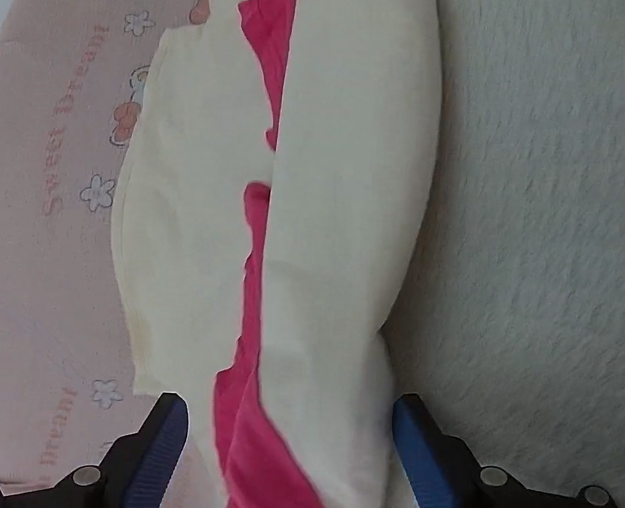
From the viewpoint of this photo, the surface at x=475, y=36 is 8.0 cm away.
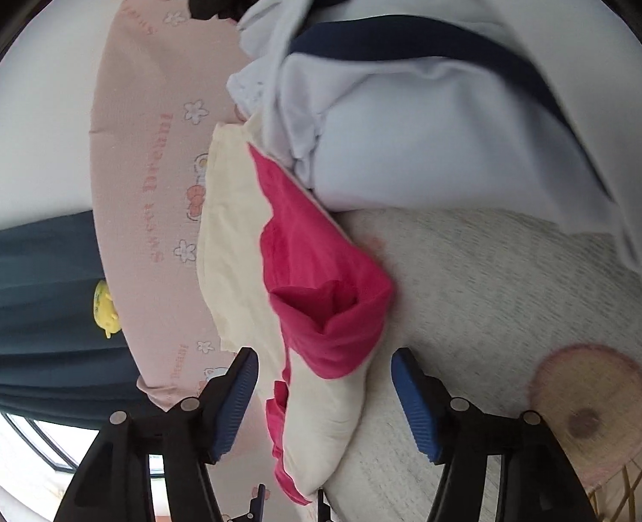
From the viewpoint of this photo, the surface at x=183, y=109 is 38.3 cm away.
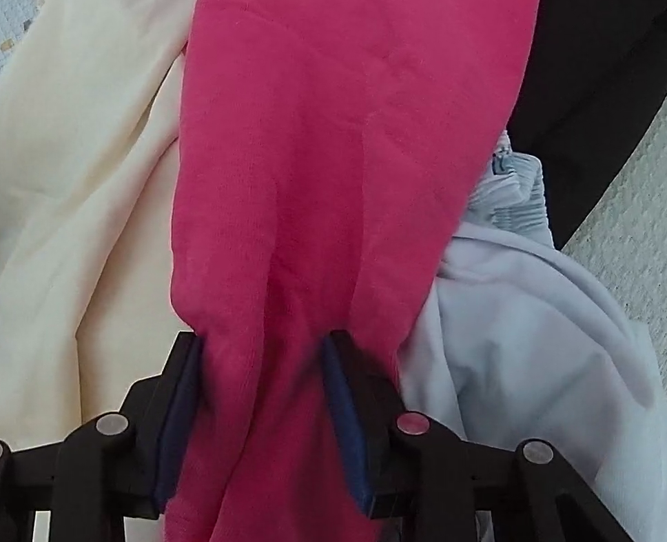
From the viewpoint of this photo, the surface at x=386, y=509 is 7.0 cm away.
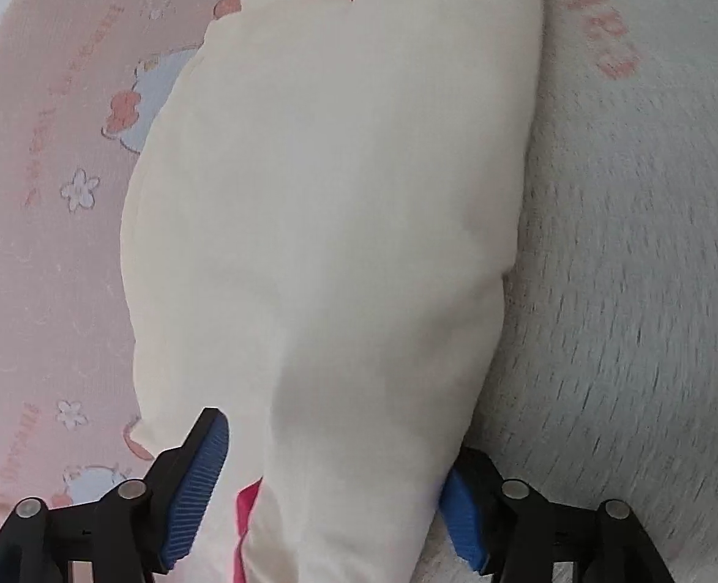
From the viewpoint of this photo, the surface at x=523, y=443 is 8.4 cm away.
